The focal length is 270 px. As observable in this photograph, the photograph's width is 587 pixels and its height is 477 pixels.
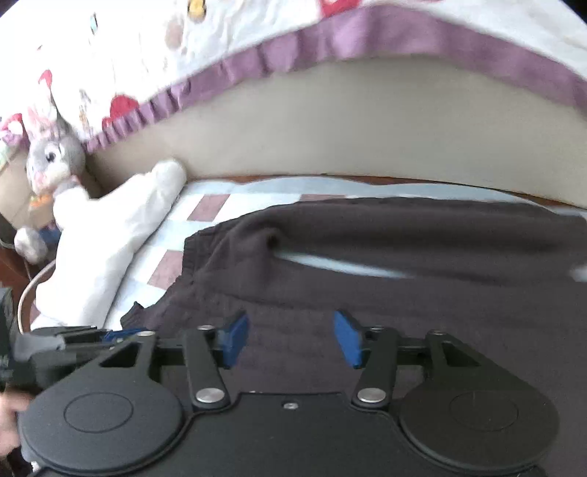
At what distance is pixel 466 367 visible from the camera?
0.06m

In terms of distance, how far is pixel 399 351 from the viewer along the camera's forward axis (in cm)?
8.2

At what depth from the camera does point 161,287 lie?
1.257 ft

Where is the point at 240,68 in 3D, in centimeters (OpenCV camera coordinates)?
(-6.4, -22.8, 28.2)

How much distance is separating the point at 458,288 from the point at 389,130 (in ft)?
0.64

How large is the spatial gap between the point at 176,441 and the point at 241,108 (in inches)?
15.37

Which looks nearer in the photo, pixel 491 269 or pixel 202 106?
pixel 491 269

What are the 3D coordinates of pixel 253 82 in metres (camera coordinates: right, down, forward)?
(-0.049, -0.216, 0.301)

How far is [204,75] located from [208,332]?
35.3 cm

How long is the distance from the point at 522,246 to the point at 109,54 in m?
0.64

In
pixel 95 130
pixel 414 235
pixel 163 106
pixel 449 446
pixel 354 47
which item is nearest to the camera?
pixel 449 446

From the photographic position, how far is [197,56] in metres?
0.28

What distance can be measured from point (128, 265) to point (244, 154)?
0.976 ft

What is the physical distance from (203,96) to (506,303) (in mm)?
445

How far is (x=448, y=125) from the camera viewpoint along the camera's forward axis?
24.4 cm

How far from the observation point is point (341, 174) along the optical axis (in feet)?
1.26

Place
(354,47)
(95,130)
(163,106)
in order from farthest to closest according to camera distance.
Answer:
(95,130), (163,106), (354,47)

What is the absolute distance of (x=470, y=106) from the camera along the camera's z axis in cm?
21.1

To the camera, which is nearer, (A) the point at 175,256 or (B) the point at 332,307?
(B) the point at 332,307

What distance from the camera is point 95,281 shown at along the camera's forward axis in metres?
0.38

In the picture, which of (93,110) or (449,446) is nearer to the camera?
(449,446)

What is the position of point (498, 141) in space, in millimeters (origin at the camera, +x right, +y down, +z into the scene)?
(232, -122, 223)

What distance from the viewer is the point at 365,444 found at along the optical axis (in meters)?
0.04
